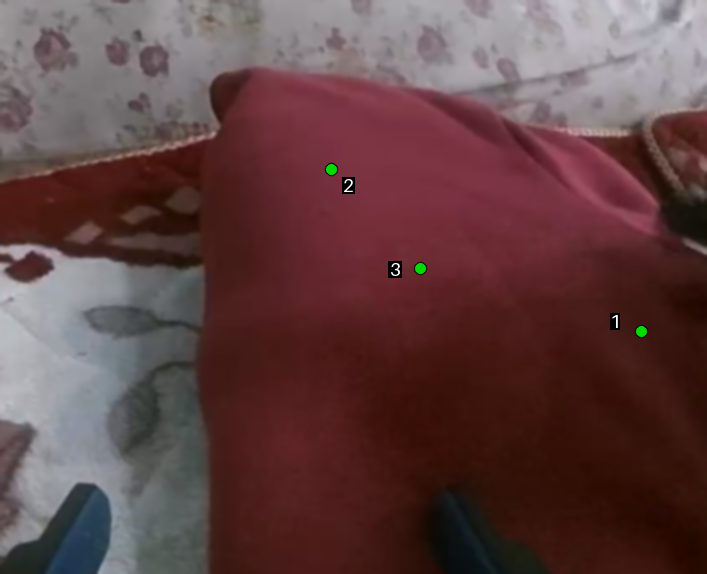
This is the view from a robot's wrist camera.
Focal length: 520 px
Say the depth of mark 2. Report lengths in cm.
Approximately 16.9 cm.
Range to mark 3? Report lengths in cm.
Looks like 14.3 cm.
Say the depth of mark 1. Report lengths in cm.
13.3 cm or so.
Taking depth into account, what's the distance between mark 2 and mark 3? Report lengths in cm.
It comes to 5.0 cm.
